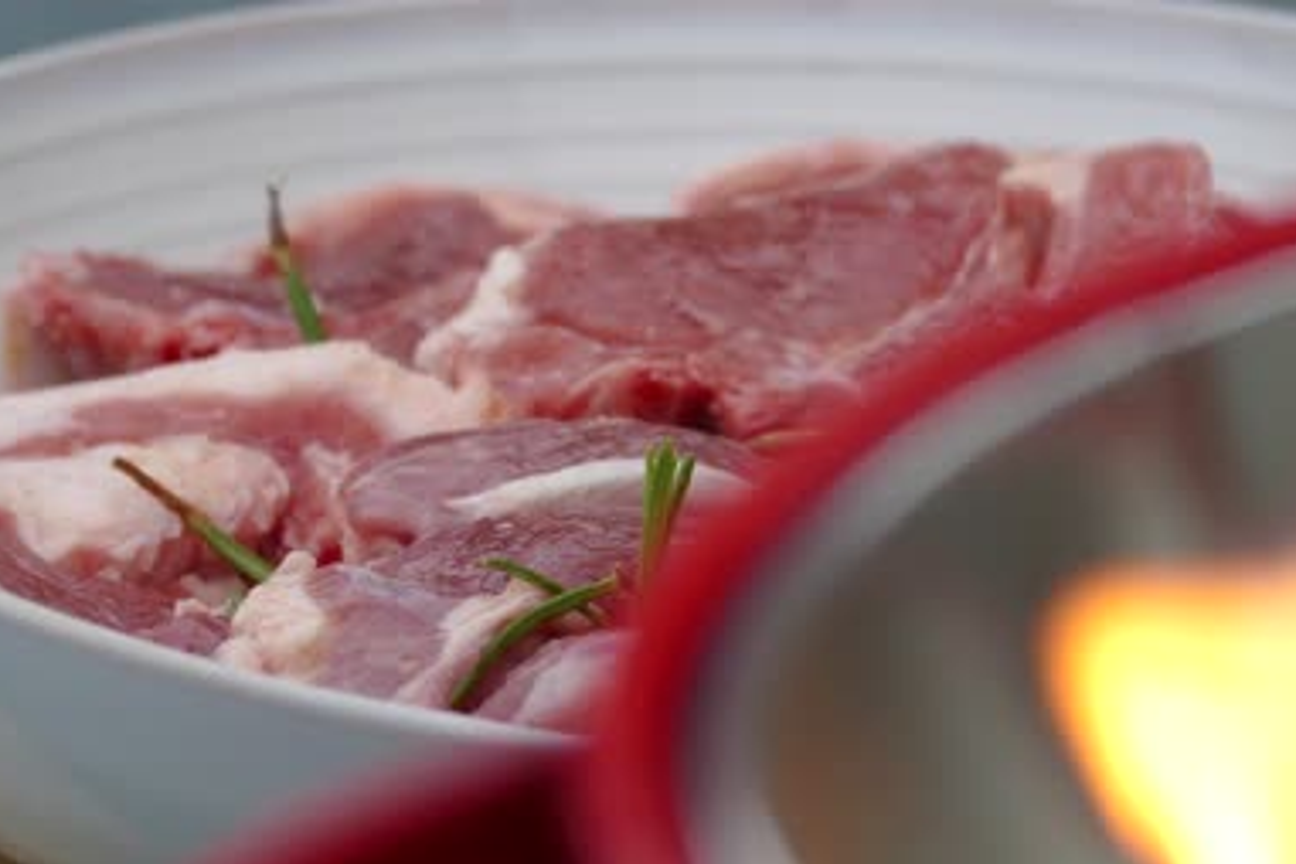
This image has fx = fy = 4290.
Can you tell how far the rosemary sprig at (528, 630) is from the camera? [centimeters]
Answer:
48.3 cm
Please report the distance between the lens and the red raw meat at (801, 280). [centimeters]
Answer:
59.2 cm
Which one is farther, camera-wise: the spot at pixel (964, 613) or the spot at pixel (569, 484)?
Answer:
the spot at pixel (569, 484)
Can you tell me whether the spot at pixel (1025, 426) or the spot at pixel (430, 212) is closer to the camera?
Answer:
the spot at pixel (1025, 426)
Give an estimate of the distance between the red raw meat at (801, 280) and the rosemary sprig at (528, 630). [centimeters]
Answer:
12.2 cm
